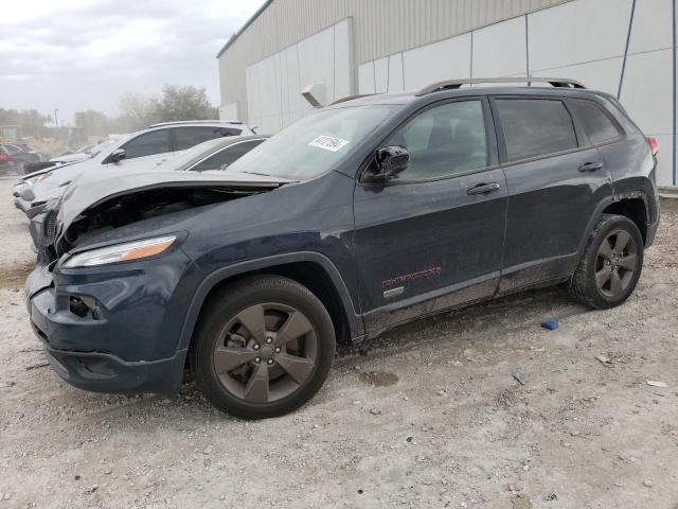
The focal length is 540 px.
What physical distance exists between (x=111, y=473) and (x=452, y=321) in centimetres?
264

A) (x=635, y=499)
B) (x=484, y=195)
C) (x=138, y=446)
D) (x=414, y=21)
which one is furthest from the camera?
(x=414, y=21)

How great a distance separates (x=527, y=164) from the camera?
144 inches

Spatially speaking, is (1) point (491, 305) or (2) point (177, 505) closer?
(2) point (177, 505)

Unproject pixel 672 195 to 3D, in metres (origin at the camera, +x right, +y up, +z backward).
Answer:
(5.44, 0.96, -8.85)

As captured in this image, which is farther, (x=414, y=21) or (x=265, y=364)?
(x=414, y=21)

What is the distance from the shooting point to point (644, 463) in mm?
2459

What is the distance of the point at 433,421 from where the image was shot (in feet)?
9.45

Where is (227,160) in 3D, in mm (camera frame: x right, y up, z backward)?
(-1371, 1150, -6652)

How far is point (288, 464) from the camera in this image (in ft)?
8.39

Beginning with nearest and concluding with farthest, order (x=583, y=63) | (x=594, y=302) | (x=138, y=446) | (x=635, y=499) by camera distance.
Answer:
(x=635, y=499)
(x=138, y=446)
(x=594, y=302)
(x=583, y=63)

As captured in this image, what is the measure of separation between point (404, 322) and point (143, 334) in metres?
1.52

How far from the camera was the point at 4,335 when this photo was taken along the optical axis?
4.38 metres

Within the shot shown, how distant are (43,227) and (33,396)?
1.04 m

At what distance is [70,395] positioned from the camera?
10.8 ft

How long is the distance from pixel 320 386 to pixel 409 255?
0.91 m

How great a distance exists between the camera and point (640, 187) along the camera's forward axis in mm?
4270

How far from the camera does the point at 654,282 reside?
490 centimetres

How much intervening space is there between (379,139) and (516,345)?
1.77 m

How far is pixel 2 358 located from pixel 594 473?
386 centimetres

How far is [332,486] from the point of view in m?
2.40

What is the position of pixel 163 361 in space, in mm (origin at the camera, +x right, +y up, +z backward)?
(-843, -512, -2607)
